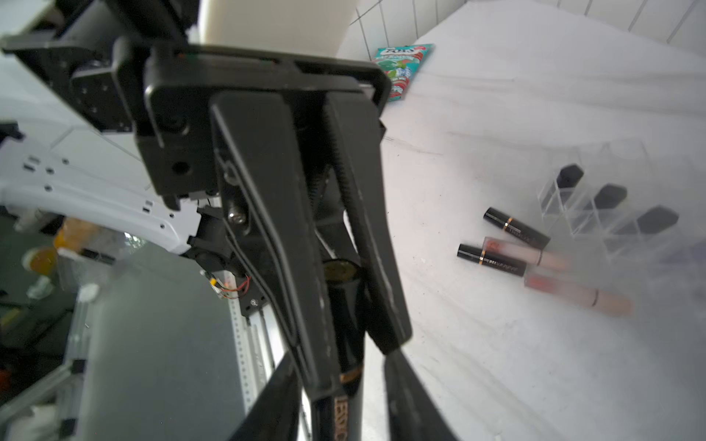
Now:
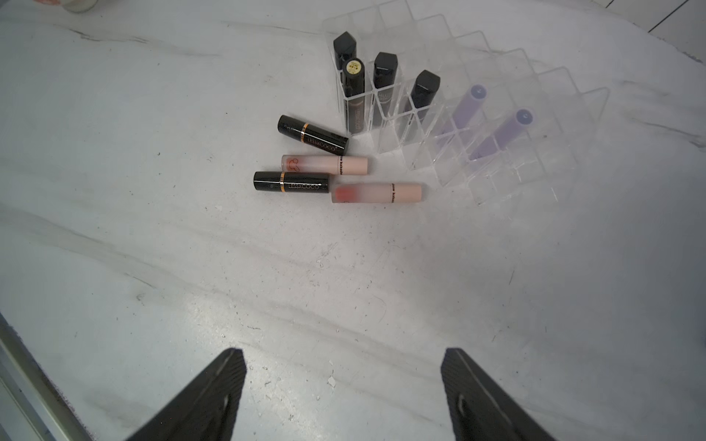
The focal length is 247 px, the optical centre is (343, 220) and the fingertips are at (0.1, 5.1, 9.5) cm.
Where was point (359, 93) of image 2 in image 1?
[576, 208]
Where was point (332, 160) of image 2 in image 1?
[531, 252]
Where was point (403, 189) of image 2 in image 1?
[609, 299]
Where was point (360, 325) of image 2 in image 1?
[536, 404]
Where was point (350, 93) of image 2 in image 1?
[567, 207]
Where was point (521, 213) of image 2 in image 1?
out of view
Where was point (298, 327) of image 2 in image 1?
[473, 377]
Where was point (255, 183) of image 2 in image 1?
[459, 252]
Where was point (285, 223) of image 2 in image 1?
[475, 288]
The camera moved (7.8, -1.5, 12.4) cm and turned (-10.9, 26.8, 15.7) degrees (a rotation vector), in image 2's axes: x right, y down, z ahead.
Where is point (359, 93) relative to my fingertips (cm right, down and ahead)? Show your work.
In image 1: (576, 208)
Lens distortion: small
With the camera's turn undone = (576, 208) rotated by (10.9, -26.8, -15.7) degrees = (408, 132)
Disparity in x = 408 − 359 = 49 px
Pixels from centre = 408 − 343 = 65 px
Depth = (focal length × move right − pixels from centre × move ahead) ÷ disparity = (247 × 7.8 − 65 × 12.4) ÷ 49 = (1926.6 − 806) ÷ 49 = 1120.6 ÷ 49 = 22.9 cm
Right of the camera ≈ 1.5 cm
Down from the camera ≈ -11.0 cm
Offset = (right, down, depth) − fingertips = (1.5, -11.0, 22.9) − (0.1, 5.1, 9.5) = (1.4, -16.1, 13.4) cm
Between the fingers? no
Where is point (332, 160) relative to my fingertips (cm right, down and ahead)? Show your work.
In image 1: (531, 252)
Lens distortion: small
With the camera's turn undone = (531, 252) rotated by (10.9, -26.8, -15.7) degrees = (386, 175)
Disparity in x = 386 − 332 = 54 px
Pixels from centre = 386 − 343 = 43 px
Depth = (focal length × move right − pixels from centre × move ahead) ÷ disparity = (247 × 7.8 − 43 × 12.4) ÷ 54 = (1926.6 − 533.2) ÷ 54 = 1393.4 ÷ 54 = 25.8 cm
Right of the camera ≈ -1.2 cm
Down from the camera ≈ -5.8 cm
Offset = (right, down, depth) − fingertips = (-1.2, -5.8, 25.8) − (0.1, 5.1, 9.5) = (-1.3, -10.9, 16.3) cm
Between the fingers? no
